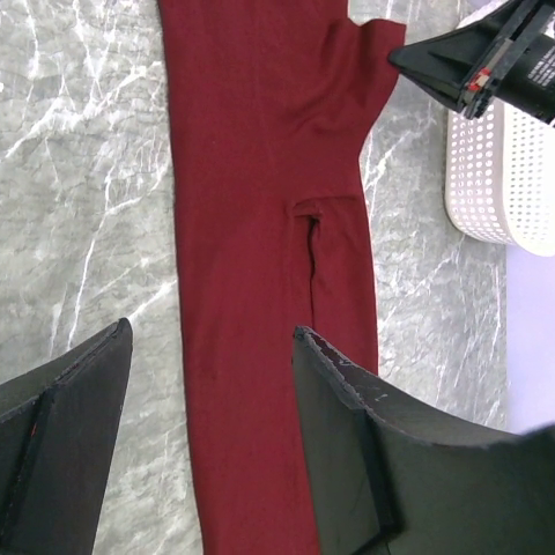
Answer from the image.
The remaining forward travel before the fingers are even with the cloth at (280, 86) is 12.5 inches.
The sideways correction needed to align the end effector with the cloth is 1.9 inches right.
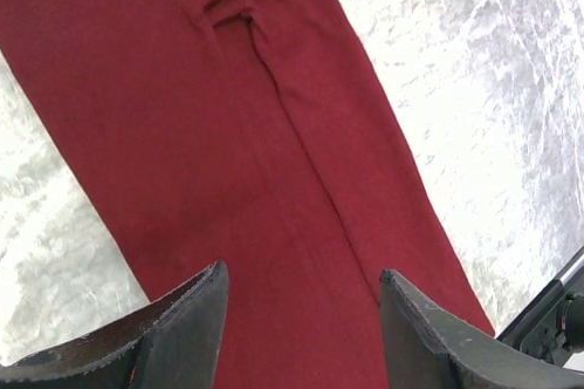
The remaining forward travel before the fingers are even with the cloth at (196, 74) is 7.3 inches.
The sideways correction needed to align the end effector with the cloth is 3.1 inches left.
